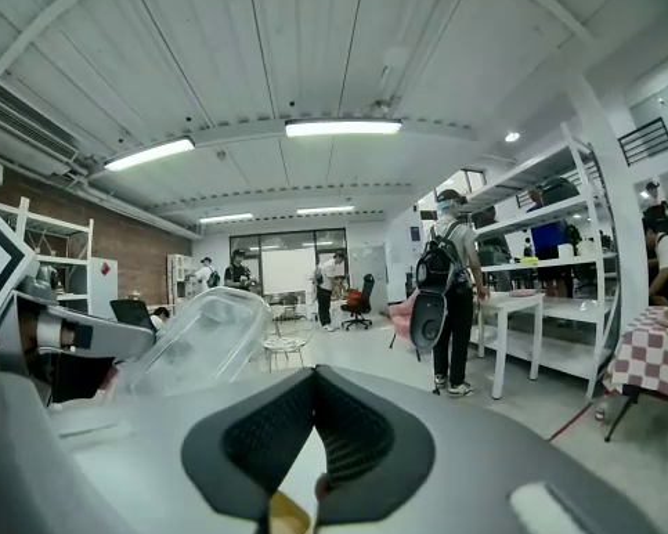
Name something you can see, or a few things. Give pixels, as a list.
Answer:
- lid (199, 336)

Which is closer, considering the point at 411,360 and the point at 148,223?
the point at 411,360

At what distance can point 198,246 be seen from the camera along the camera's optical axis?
476.8 cm

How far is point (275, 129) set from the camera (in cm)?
196.9

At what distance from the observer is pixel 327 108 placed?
1955 millimetres

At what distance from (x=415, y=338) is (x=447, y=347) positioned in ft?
1.173

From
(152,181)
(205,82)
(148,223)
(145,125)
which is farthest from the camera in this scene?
(148,223)

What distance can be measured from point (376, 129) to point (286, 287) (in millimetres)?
3840

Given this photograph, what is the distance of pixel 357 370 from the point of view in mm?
2202

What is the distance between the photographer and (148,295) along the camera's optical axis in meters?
3.318

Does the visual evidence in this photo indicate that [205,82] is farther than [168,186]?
No

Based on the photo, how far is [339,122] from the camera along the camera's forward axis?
1746 mm

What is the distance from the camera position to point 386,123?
5.926 feet

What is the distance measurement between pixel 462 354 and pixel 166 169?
14.070 ft

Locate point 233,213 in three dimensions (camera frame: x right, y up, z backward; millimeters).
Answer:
(-2114, 1125, -4006)

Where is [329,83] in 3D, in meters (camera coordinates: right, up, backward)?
(-0.006, 1.767, -1.620)

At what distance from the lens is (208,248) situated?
4.788 meters

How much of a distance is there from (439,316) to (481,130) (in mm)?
2592
